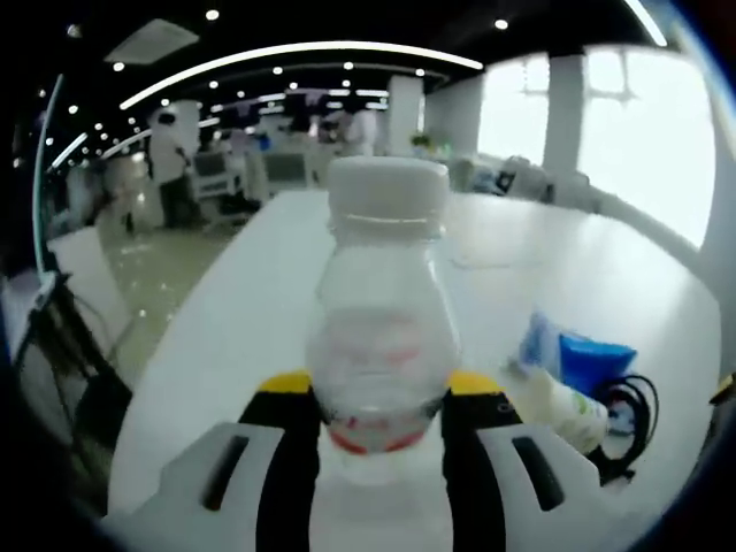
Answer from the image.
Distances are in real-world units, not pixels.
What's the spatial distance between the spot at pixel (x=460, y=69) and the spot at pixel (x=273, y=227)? 543.4 cm
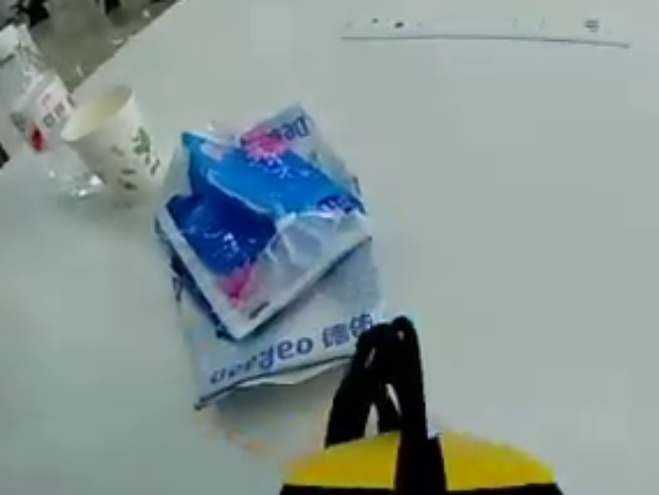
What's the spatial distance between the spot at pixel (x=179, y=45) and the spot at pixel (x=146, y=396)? 52.8 cm
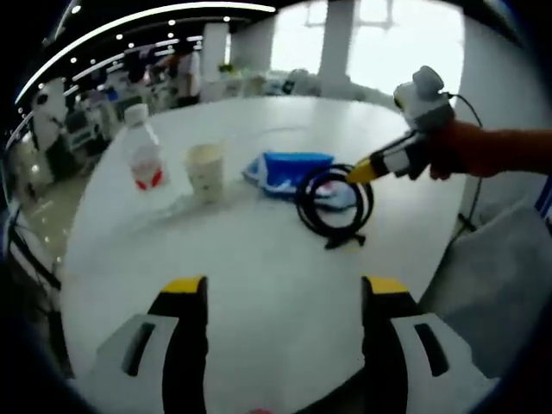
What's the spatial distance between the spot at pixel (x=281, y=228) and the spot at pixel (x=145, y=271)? 20.0 cm
